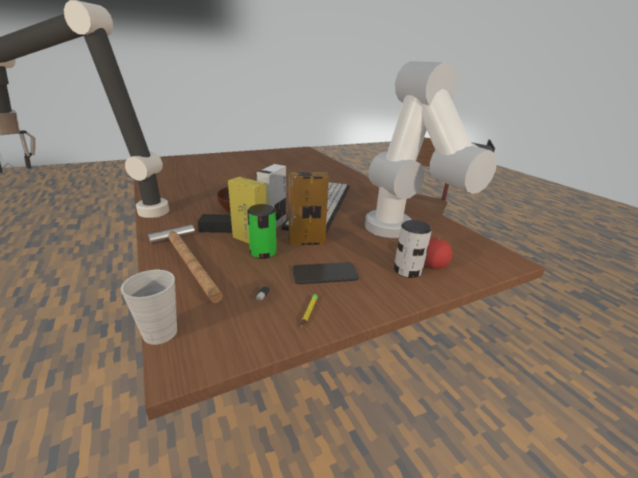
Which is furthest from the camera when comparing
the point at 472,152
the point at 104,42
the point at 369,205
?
the point at 369,205

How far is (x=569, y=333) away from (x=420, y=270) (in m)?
1.618

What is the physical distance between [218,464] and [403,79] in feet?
4.446

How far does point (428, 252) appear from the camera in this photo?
2.556ft

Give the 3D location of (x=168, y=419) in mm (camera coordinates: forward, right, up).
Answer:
(1295, -586, -704)

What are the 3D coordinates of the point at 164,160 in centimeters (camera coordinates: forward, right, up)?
(154.3, -71.7, 36.5)

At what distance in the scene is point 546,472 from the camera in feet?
3.874

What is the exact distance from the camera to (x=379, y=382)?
1.490 m

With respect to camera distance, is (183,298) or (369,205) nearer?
(183,298)

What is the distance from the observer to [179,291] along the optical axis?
69.1cm

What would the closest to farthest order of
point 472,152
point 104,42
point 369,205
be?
1. point 472,152
2. point 104,42
3. point 369,205

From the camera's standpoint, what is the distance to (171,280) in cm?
56.1

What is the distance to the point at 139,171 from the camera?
3.046 ft

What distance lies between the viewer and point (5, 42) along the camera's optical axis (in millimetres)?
838

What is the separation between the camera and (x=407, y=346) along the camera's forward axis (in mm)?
1688

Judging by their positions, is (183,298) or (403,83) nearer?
(183,298)

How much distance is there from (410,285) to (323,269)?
19.9 cm

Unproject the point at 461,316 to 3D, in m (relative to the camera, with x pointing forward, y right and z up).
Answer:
(1.907, 0.817, -0.446)

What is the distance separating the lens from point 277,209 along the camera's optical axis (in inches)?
37.34

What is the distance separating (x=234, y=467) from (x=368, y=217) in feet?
3.206

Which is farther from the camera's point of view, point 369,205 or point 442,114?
point 369,205

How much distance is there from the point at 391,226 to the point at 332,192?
34.5 cm

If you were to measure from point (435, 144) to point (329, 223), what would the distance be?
35.5 cm
